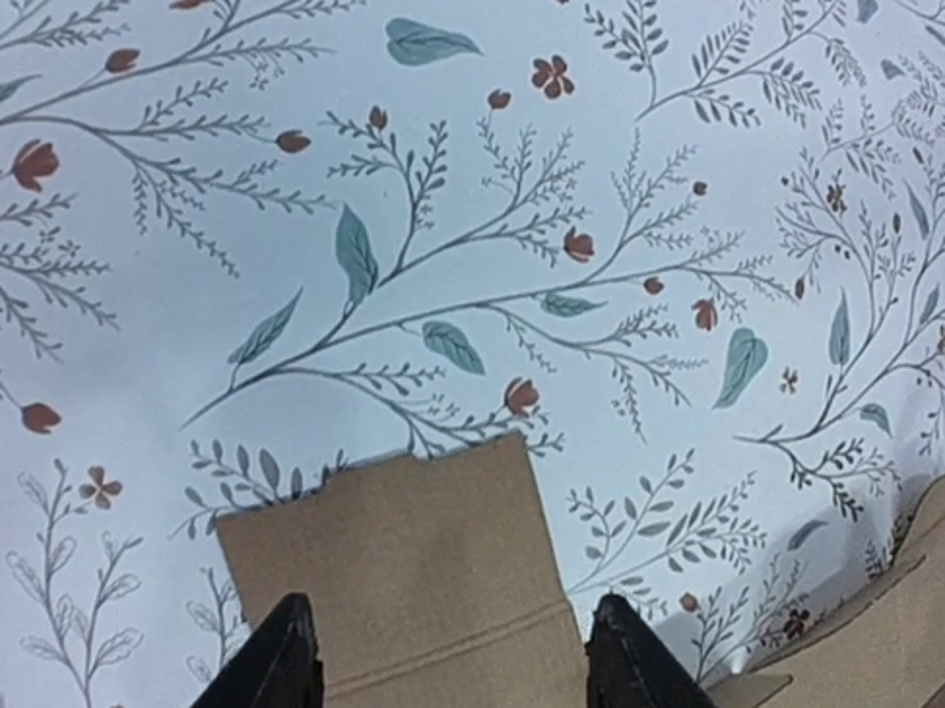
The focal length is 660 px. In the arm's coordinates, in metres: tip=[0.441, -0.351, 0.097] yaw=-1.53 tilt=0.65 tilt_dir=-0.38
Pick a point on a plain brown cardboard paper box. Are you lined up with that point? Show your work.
Plain brown cardboard paper box: pixel (422, 559)
Where the gripper would land, going straight down: (357, 517)
Gap right in the picture ≈ 0.018 m
Gap up in the picture ≈ -0.014 m
Picture right, in the arm's axes = (cos(yaw), sin(yaw)) = (cos(-1.53), sin(-1.53)) = (0.041, -0.999)
Picture up, in the arm's axes = (-sin(yaw), cos(yaw)) = (0.999, 0.041)
Move = gap right × picture right + gap up × picture up = 0.018 × (0.041, -0.999) + (-0.014) × (0.999, 0.041) = (-0.013, -0.019) m
Target = tip + move = (0.441, -0.351) + (-0.013, -0.019) = (0.428, -0.370) m
Length of the move = √((-0.013)² + (-0.019)²) = 0.023 m
Lined up (within 0.02 m)? 0.023 ≥ 0.02, so no
